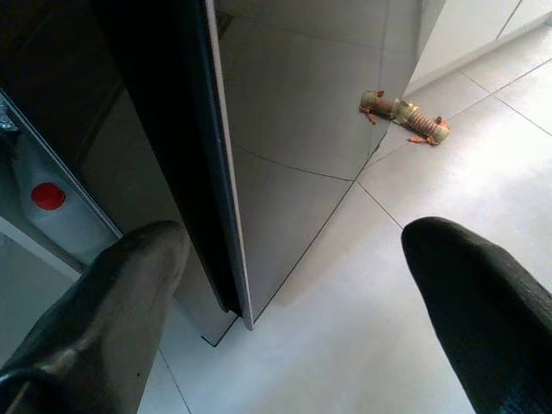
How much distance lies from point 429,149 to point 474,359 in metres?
0.955

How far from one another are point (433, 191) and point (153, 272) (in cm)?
89.5

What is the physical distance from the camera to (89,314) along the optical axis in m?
0.060

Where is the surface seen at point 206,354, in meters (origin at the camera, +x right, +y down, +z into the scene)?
(-0.130, 0.289, 0.662)

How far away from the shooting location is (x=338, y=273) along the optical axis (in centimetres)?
75.1

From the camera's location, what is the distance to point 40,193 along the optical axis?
1.732 ft

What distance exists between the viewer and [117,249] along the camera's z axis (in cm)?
7.7

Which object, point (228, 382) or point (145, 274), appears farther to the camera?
point (228, 382)

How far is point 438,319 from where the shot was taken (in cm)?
8.6

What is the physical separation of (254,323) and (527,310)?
0.668m

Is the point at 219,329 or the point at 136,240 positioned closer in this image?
the point at 136,240

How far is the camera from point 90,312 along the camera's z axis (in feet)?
0.197

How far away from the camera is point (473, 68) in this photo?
44.04 inches

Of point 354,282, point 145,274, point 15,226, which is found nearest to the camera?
point 145,274

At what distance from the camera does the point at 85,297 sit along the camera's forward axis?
6.3 cm

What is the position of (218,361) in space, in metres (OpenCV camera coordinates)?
(-0.106, 0.301, 0.656)

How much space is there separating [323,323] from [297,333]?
0.056 metres

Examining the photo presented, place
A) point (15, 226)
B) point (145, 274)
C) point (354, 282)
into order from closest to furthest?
point (145, 274) → point (15, 226) → point (354, 282)

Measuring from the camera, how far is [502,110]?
1.017 meters

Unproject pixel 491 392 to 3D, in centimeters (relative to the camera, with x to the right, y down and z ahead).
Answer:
(4.2, 3.7, 6.8)

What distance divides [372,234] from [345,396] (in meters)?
0.339

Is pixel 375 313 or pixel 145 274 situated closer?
pixel 145 274

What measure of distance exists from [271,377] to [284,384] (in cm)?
2.6
